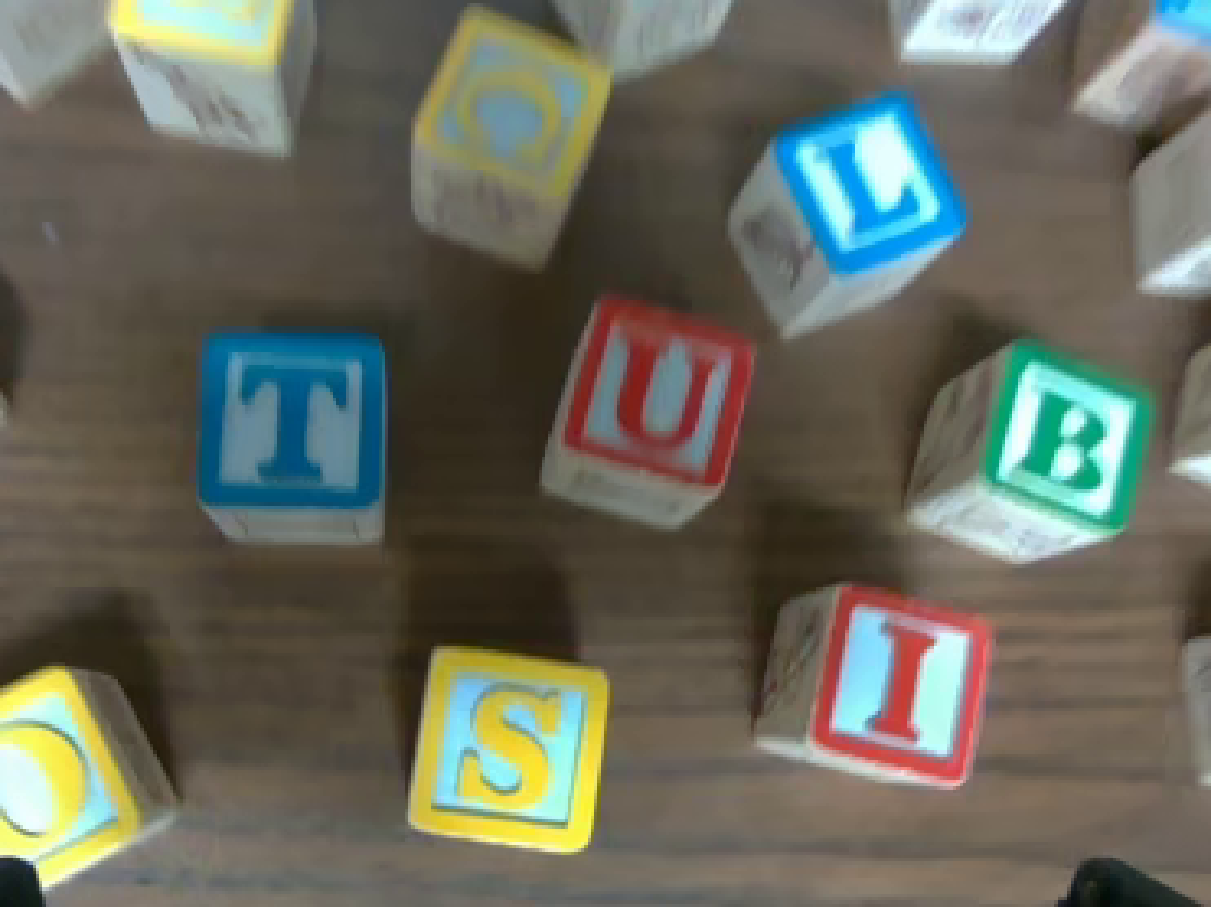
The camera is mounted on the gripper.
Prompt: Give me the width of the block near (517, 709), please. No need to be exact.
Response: approximately 3 centimeters

